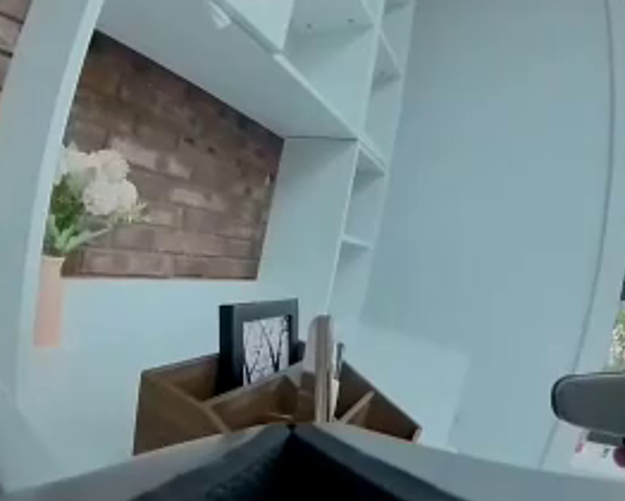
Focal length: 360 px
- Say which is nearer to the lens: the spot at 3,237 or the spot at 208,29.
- the spot at 3,237
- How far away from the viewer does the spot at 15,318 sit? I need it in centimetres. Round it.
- 28 cm
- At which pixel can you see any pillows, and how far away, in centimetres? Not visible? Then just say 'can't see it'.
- can't see it
